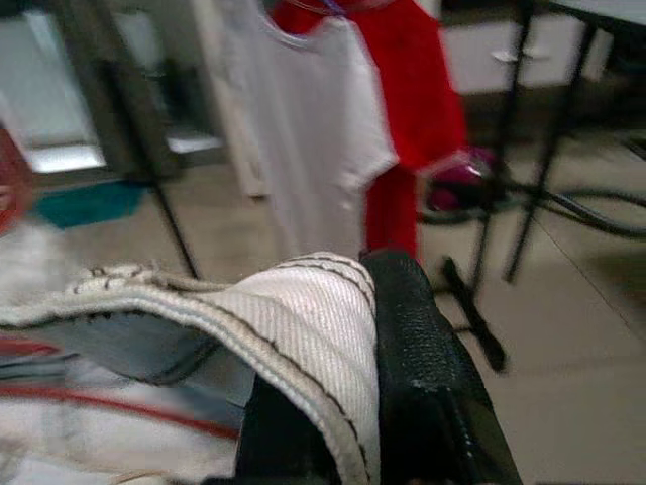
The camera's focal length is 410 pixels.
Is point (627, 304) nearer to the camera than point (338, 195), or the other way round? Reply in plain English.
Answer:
Of point (338, 195) and point (627, 304), the shallower in depth is point (338, 195).
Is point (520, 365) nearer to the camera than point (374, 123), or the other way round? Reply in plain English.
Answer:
Of point (374, 123) and point (520, 365), the shallower in depth is point (374, 123).
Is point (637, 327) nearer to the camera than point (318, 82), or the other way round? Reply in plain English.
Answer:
Of point (318, 82) and point (637, 327), the shallower in depth is point (318, 82).
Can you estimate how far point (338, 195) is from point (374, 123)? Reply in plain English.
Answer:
Straight-line distance, point (374, 123) to point (338, 195): 13.5 centimeters.
